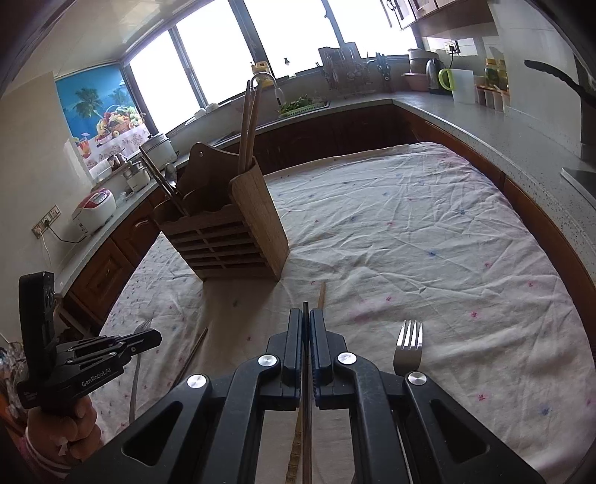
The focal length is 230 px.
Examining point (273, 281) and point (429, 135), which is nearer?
point (273, 281)

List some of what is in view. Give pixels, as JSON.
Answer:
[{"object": "thin dark metal chopstick", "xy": [306, 305]}]

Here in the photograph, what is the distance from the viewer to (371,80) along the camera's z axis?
1133 millimetres

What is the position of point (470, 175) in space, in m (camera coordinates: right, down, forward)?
(0.306, -0.146, 0.319)

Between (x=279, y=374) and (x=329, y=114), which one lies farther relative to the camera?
(x=329, y=114)

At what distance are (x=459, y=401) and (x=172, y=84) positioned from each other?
2612 mm

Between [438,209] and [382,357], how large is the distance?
233mm

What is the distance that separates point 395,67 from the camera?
3.486 feet

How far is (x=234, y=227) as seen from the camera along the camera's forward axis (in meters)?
0.24

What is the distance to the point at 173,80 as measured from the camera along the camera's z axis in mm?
1448

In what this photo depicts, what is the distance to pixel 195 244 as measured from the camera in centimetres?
27.7

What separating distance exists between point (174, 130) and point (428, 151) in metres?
2.27

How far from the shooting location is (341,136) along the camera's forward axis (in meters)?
1.12

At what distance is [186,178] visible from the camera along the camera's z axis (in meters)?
0.28

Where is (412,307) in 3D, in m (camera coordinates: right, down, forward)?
(0.107, 0.051, 0.204)

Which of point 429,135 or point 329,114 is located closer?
point 429,135

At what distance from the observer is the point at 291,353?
0.08 metres

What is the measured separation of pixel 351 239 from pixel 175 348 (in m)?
0.28
